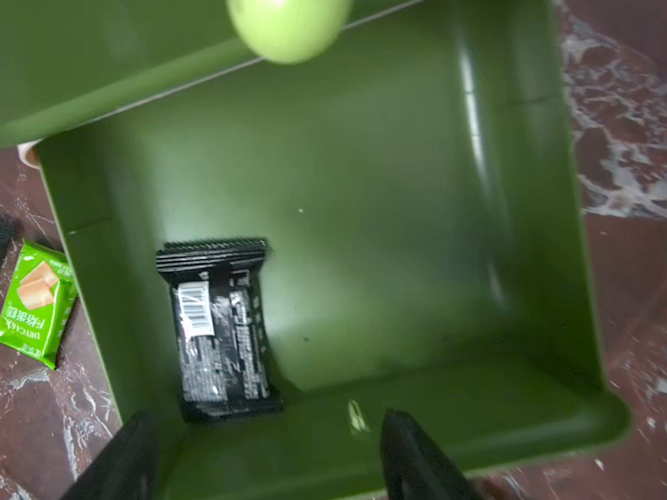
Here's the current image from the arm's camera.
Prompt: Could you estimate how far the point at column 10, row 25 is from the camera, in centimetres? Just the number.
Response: 5.5

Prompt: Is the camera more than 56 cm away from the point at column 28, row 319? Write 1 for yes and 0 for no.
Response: 0

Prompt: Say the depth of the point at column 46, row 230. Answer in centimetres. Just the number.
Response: 24.1

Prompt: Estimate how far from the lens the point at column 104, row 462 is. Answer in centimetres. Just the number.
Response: 7.1

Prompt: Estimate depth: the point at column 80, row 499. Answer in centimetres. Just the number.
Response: 6.2

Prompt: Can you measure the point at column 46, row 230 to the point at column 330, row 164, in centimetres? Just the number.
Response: 22.1

